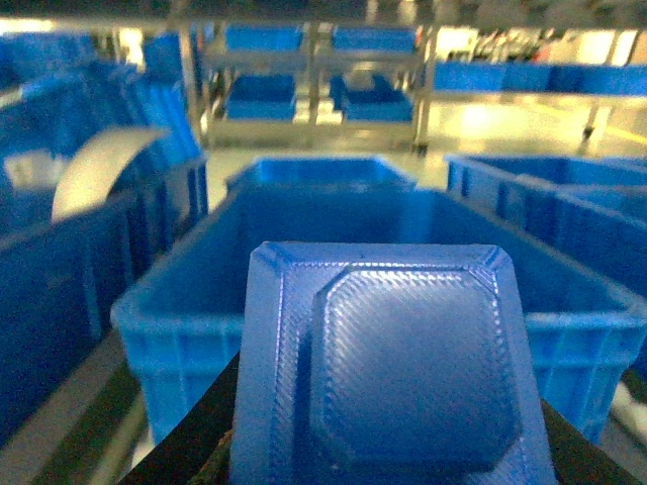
Prompt: Give me the depth of pixel (x=617, y=379).
1) 25.7 cm
2) 7.8 cm
3) 14.2 cm
Response: 1)

Prompt: Distance from camera: which is greater, pixel (x=221, y=354) or pixel (x=67, y=135)?
1) pixel (x=67, y=135)
2) pixel (x=221, y=354)
Response: 1)

Prompt: Okay, pixel (x=566, y=401) versus pixel (x=137, y=214): which one's closer to the camera?
1) pixel (x=566, y=401)
2) pixel (x=137, y=214)
Response: 1)

Prompt: Find the distance between pixel (x=609, y=372) and the camera.
1) 25.1 cm
2) 17.7 cm
3) 12.5 cm
Response: 1)

Prompt: Please tell me the depth of pixel (x=95, y=143) as seen from the camera.
1) 31.3 cm
2) 56.8 cm
3) 103.2 cm
Response: 2)

Prompt: How far apart are pixel (x=95, y=143) and pixel (x=609, y=372) in real space, point to point?
1) 34.8 cm
2) 63.9 cm
Response: 2)

Prompt: how far apart pixel (x=221, y=354) and pixel (x=617, y=379)
1) 12.0 cm
2) 17.2 cm
3) 24.5 cm
Response: 3)

